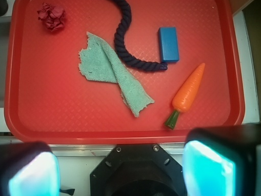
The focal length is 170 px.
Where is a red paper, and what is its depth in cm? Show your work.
Position in the image: (52, 15)
Edges: (39, 14), (64, 20)
Apparent size = √((64 − 39)² + (20 − 14)²) = 26 px
True size ≈ 4.7 cm
Depth = focal length × true size / apparent size = 170 × 4.7 / 26 = 30.7 cm
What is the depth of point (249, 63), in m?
0.33
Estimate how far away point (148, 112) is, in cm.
30.4
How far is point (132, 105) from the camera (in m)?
0.30
